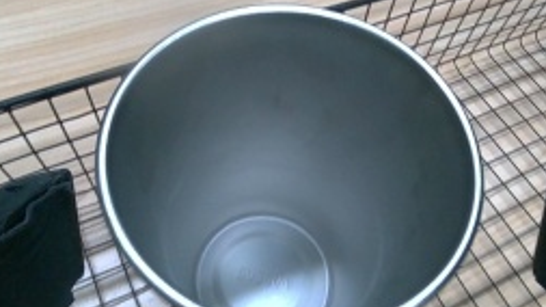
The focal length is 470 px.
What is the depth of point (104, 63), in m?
0.258
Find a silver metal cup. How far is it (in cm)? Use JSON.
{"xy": [290, 182], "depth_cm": 18.6}
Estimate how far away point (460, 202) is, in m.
0.106
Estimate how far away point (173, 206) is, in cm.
15.8
